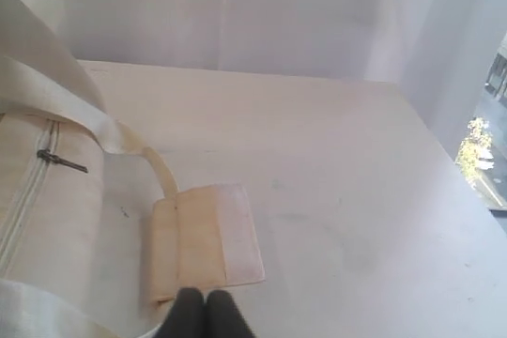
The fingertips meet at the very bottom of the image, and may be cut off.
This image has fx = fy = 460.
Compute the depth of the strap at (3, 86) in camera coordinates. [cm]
35.2

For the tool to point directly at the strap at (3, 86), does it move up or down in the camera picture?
up

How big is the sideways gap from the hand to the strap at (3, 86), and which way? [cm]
left: 14.9

